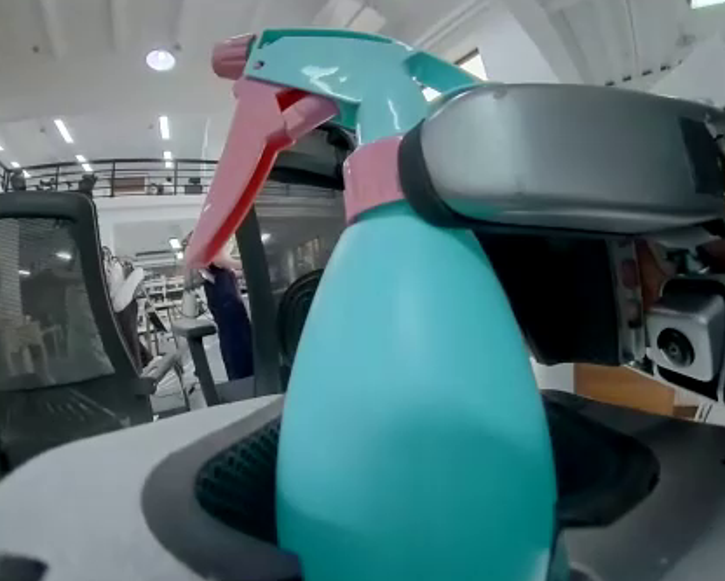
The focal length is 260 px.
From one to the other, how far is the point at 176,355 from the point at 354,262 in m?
0.821

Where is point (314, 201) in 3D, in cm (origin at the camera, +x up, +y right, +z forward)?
(19.5, -11.0, 56.7)

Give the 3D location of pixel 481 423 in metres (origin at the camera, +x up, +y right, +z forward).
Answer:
(-0.035, 0.030, 0.061)

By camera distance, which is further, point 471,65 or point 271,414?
point 471,65

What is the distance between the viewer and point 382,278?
78 mm

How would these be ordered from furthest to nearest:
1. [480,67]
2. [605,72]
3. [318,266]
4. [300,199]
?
[480,67] > [605,72] > [318,266] > [300,199]

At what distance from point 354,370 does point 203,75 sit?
620.0 cm

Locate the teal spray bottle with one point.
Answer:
(410,487)

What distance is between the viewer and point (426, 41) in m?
3.191

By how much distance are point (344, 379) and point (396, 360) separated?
0.053ft

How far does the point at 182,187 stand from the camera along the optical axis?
4620 millimetres

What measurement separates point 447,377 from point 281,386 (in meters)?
0.557

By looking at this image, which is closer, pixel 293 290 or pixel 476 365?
pixel 476 365

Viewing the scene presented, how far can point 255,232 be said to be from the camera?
0.473 meters

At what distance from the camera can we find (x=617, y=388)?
0.688 metres

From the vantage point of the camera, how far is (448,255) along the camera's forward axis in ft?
0.255

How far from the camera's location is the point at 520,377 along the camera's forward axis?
0.068 metres

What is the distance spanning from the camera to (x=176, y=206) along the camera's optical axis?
14.471 ft
